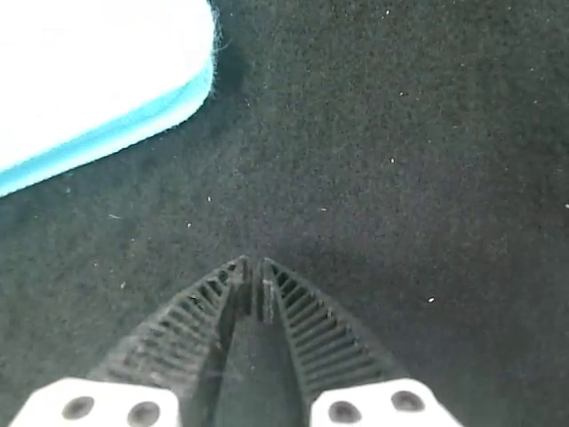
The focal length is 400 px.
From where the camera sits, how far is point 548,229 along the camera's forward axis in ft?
0.481

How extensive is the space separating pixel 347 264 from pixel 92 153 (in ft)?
0.346

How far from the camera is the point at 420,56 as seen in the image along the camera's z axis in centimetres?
15.4

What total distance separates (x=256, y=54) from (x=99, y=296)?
0.107m

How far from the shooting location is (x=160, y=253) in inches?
5.75

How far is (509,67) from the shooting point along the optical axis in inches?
5.99

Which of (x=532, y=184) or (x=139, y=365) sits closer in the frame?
(x=139, y=365)

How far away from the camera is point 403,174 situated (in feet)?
0.494

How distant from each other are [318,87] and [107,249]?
0.325 ft

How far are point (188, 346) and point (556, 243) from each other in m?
0.134

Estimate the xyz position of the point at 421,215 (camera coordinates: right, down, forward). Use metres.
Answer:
(0.052, 0.002, 0.149)

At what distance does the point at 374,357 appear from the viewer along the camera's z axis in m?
0.091

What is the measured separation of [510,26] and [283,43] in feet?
0.284

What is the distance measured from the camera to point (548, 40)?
152mm

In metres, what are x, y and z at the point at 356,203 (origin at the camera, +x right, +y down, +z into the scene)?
(0.029, -0.003, 0.151)

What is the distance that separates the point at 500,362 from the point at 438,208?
58mm

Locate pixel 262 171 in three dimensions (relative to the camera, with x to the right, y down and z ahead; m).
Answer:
(-0.007, -0.015, 0.155)

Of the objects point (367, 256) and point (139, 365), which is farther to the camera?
point (367, 256)

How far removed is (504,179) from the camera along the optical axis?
0.488 ft

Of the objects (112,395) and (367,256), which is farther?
(367,256)

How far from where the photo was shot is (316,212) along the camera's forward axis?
15.2 centimetres
